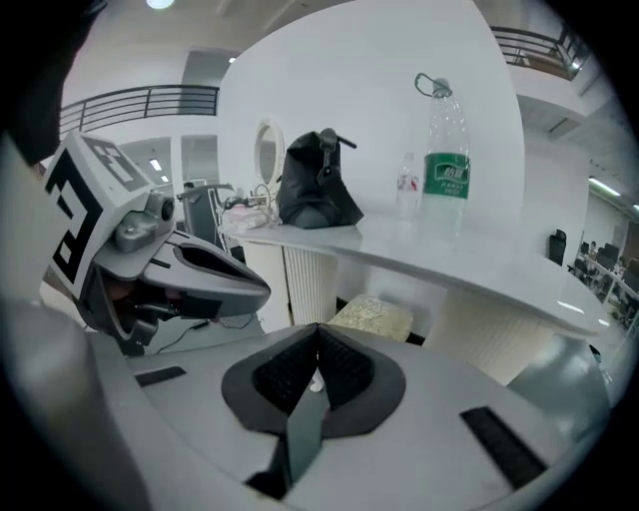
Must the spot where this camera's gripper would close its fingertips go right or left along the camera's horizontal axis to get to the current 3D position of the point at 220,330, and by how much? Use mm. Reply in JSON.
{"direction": "left", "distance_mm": 727}

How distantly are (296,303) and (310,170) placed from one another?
46.6 cm

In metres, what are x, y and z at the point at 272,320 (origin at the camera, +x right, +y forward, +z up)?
(-0.210, 0.601, -0.302)

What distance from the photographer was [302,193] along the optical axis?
0.353 m

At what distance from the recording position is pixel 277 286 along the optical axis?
20.74 inches

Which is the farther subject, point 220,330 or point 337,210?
point 220,330

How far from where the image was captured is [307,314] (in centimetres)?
60.0

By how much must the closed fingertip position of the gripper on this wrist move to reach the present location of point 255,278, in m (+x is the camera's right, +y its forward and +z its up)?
(-0.052, 0.022, 0.028)

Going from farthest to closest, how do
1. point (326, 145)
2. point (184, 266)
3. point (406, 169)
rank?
point (406, 169), point (326, 145), point (184, 266)

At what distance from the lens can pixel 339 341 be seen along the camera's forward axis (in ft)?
0.278

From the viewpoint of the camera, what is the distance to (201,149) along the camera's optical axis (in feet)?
8.121

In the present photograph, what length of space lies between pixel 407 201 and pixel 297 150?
0.378 meters

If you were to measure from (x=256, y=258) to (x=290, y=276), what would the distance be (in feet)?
0.449

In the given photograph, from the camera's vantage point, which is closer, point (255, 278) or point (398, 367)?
point (398, 367)

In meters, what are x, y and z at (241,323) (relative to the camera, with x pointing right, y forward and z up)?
(-0.598, 0.991, -0.547)

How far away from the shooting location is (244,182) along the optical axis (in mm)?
2016

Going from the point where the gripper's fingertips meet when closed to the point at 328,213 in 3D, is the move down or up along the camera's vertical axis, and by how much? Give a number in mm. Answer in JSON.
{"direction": "up", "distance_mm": 149}

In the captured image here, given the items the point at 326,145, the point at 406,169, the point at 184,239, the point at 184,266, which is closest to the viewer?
the point at 184,266

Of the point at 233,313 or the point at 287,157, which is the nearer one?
the point at 233,313

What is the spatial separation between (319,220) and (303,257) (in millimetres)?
177

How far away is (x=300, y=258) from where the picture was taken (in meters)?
0.508

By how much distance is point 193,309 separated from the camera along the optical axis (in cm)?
7.8

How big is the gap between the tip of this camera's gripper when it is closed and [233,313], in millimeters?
61

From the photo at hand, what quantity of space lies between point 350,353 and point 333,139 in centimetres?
32.4

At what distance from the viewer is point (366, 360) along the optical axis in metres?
0.066

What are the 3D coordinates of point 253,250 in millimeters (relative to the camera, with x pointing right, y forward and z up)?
(-238, 504, 4)
